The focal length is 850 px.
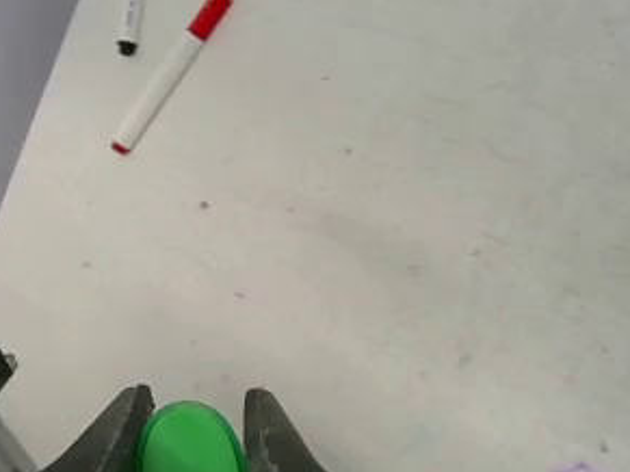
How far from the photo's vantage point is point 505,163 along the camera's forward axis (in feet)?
1.18

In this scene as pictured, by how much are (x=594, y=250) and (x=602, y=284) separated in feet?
0.04

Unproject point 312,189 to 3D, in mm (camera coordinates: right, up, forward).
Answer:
(-2, 23, 432)

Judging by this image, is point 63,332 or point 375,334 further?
point 63,332

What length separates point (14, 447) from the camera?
572 mm

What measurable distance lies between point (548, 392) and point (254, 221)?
193 millimetres

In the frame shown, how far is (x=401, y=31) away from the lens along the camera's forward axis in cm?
42.0

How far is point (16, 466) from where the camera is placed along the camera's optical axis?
0.57 m

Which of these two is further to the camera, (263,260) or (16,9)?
(16,9)

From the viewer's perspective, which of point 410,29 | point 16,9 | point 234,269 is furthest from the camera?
point 16,9

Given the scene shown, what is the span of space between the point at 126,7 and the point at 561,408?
42.6 cm

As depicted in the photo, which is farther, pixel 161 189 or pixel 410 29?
pixel 161 189

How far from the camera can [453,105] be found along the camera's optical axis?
1.269ft

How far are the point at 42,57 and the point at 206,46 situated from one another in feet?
0.84

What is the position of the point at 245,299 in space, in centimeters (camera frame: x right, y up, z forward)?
(-3.7, -3.4, 44.4)

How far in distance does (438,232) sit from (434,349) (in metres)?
0.05

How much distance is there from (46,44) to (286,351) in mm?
434

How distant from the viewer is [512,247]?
1.139 ft

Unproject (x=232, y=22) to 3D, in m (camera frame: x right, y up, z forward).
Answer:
(-0.050, 0.126, 0.516)

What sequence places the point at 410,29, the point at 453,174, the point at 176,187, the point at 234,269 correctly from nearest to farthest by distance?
the point at 453,174, the point at 410,29, the point at 234,269, the point at 176,187

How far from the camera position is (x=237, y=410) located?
42.7 centimetres

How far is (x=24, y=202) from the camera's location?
2.112 ft

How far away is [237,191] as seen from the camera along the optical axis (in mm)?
473
